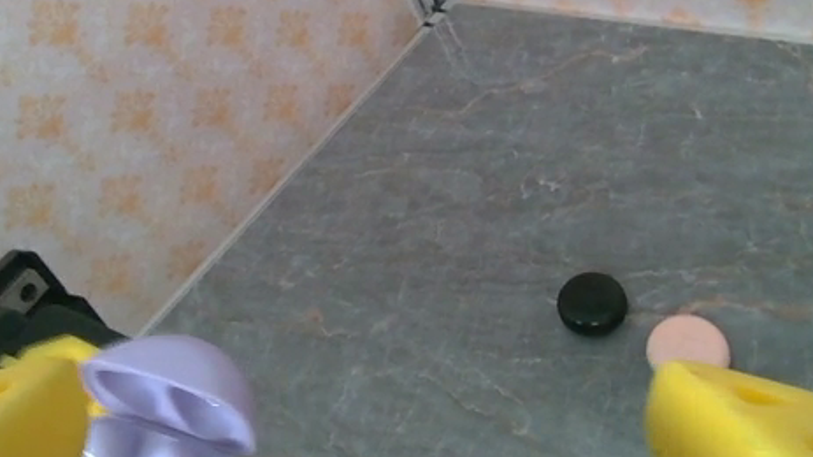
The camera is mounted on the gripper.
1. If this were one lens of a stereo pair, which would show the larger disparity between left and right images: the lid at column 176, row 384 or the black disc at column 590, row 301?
The lid.
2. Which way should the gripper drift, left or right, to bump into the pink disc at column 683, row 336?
Right.
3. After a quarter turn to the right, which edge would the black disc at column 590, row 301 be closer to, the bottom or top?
Bottom.
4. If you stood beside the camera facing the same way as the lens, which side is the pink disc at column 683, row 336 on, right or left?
Right.
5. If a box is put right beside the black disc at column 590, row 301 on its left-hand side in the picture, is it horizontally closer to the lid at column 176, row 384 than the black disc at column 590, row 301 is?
Yes.
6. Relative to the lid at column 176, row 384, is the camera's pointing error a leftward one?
No.
